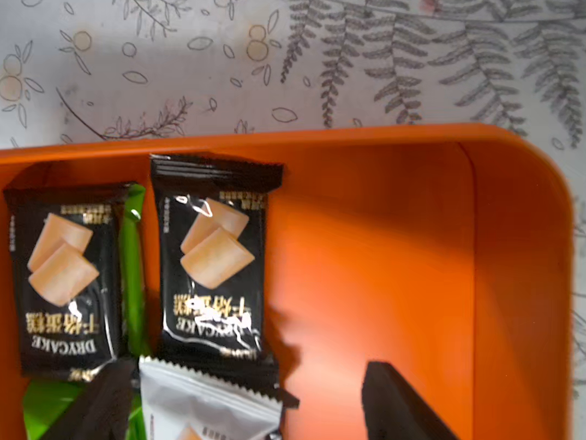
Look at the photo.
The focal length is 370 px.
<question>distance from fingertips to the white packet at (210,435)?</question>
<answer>Approximately 5.1 cm</answer>
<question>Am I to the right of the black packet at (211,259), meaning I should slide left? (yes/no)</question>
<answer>Yes</answer>
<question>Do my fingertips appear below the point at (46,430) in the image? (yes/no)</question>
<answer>No</answer>
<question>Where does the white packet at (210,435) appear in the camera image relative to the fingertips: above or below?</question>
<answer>Below</answer>
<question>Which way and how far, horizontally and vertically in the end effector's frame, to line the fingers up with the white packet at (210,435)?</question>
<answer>1.3 cm left, 4.7 cm down</answer>
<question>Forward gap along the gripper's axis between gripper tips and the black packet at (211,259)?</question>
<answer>Approximately 5.0 cm</answer>
